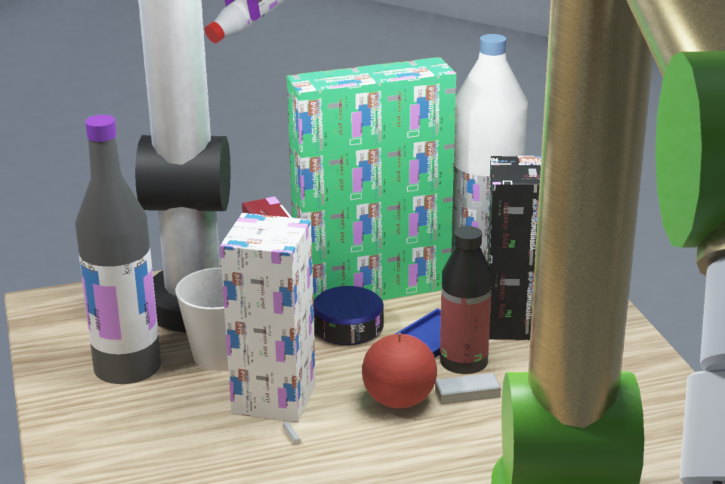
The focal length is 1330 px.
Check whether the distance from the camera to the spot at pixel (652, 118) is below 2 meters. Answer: no
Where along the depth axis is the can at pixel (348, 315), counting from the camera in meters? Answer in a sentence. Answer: The can at pixel (348, 315) is at a depth of 1.54 meters.
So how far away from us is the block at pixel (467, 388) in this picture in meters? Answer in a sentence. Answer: Seen from the camera, the block at pixel (467, 388) lies at a depth of 1.44 meters.
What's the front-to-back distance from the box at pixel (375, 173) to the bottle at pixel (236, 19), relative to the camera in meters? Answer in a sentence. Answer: Subtracting the depth of the box at pixel (375, 173) from that of the bottle at pixel (236, 19) gives 0.43 meters.
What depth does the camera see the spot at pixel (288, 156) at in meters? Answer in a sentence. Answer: Along the camera's viewing axis, the spot at pixel (288, 156) is 3.81 meters out.
